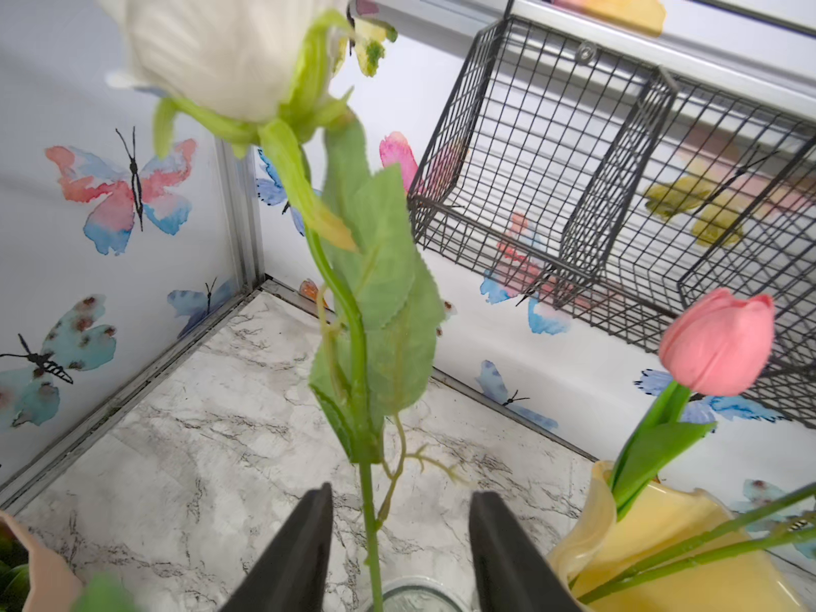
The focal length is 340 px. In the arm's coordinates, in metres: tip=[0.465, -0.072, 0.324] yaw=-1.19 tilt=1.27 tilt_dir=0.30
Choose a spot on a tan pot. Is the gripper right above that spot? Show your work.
Tan pot: at (56, 587)
Spot straight below the gripper: below the image
Gap right in the image ≈ -0.175 m
Gap up in the image ≈ 0.009 m
Image right, in the arm's axes = (cos(yaw), sin(yaw)) = (cos(-1.19), sin(-1.19)) = (0.372, -0.928)
Image up, in the arm's axes = (-sin(yaw), cos(yaw)) = (0.928, 0.372)
Move = gap right × image right + gap up × image up = -0.175 × (0.372, -0.928) + 0.009 × (0.928, 0.372) = (-0.057, 0.166) m
Goal = tip + move = (0.465, -0.072) + (-0.057, 0.166) = (0.408, 0.094) m
Distance to move = √((-0.057)² + 0.166²) = 0.176 m
Lined up (within 0.02 m)? 0.176 ≥ 0.02, so no
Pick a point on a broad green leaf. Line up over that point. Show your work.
Broad green leaf: at (665, 440)
Spot straight below the gripper: below the image
Gap right in the image ≈ 0.145 m
Gap up in the image ≈ 0.047 m
Image right, in the arm's axes = (cos(yaw), sin(yaw)) = (cos(-1.19), sin(-1.19)) = (0.372, -0.928)
Image up, in the arm's axes = (-sin(yaw), cos(yaw)) = (0.928, 0.372)
Move = gap right × image right + gap up × image up = 0.145 × (0.372, -0.928) + 0.047 × (0.928, 0.372) = (0.098, -0.117) m
Goal = tip + move = (0.465, -0.072) + (0.098, -0.117) = (0.563, -0.189) m
Distance to move = √(0.098² + (-0.117)²) = 0.153 m
Lined up before moving (within 0.02 m)? 0.153 ≥ 0.02, so no
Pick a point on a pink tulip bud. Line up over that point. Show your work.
Pink tulip bud: at (716, 345)
Spot straight below the gripper: below the image
Gap right in the image ≈ 0.125 m
Gap up in the image ≈ 0.058 m
Image right, in the arm's axes = (cos(yaw), sin(yaw)) = (cos(-1.19), sin(-1.19)) = (0.372, -0.928)
Image up, in the arm's axes = (-sin(yaw), cos(yaw)) = (0.928, 0.372)
Move = gap right × image right + gap up × image up = 0.125 × (0.372, -0.928) + 0.058 × (0.928, 0.372) = (0.100, -0.094) m
Goal = tip + move = (0.465, -0.072) + (0.100, -0.094) = (0.565, -0.166) m
Distance to move = √(0.100² + (-0.094)²) = 0.137 m
Lined up before moving (within 0.02 m)? 0.137 ≥ 0.02, so no
